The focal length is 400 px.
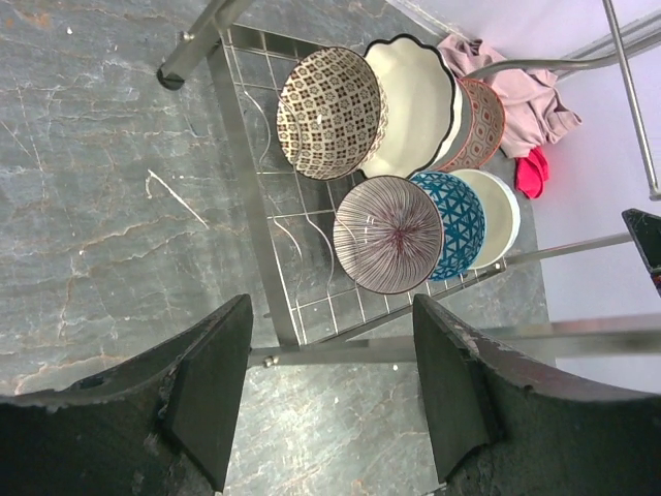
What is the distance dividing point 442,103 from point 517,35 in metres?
0.533

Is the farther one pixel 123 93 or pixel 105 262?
pixel 123 93

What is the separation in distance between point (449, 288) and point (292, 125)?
329mm

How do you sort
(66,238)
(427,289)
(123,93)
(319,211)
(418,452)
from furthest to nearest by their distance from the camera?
(427,289)
(418,452)
(319,211)
(123,93)
(66,238)

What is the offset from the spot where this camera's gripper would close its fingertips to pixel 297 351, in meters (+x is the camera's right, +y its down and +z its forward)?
(-0.031, 0.070, 0.195)

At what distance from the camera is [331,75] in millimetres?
385

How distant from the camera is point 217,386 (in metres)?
0.103

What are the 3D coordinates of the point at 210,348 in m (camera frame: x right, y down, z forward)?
(-0.031, 0.024, 0.097)

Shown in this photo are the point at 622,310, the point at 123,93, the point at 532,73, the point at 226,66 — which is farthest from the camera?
the point at 532,73

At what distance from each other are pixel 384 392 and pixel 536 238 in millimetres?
551

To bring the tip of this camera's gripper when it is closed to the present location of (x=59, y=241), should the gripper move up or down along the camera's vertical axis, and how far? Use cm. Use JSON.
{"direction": "up", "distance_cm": 2.4}

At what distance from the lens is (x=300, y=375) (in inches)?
15.55

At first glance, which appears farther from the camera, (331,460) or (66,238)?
(331,460)

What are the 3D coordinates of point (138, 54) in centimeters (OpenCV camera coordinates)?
(-17.4, -17.0, 35.0)

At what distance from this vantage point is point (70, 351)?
27.8cm

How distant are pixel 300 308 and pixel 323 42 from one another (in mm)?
340

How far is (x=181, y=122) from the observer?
0.365m

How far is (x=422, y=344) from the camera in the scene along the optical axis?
0.127 meters

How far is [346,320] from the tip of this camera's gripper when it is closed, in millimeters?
305

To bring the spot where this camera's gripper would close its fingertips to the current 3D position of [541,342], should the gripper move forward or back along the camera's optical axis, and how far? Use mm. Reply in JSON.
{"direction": "forward", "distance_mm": 58}

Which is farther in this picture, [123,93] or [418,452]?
[418,452]

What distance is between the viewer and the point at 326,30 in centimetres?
51.9

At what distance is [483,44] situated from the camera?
2.451 ft

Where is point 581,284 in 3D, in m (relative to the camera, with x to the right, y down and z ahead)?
(0.489, 0.075, 0.797)

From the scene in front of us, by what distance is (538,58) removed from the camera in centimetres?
82.7

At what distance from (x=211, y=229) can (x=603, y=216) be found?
2.505 ft

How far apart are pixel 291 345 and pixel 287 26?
371 mm
